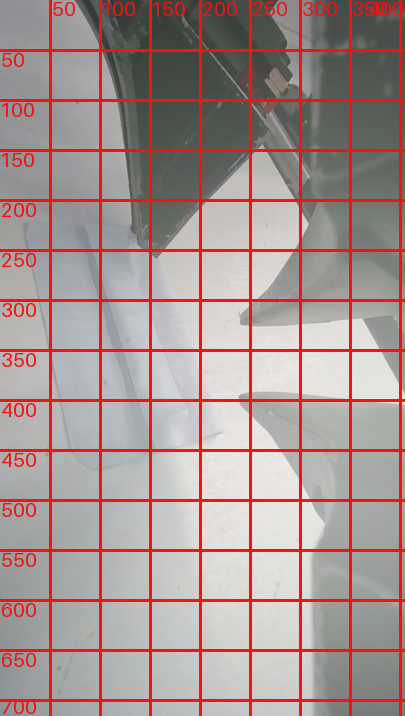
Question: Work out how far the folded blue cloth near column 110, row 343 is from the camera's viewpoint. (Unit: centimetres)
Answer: 18 centimeters

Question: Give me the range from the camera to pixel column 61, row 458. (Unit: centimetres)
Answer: 15 centimeters

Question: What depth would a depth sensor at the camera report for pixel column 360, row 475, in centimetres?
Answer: 5 centimeters

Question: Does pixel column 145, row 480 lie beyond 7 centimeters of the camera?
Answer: yes

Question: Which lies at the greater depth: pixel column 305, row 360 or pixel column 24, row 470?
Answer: pixel column 305, row 360

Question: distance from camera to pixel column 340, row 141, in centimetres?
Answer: 3 centimeters

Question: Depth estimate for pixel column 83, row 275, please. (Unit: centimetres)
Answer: 19 centimeters

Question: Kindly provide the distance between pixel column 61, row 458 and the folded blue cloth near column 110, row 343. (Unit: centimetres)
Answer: 6 centimeters

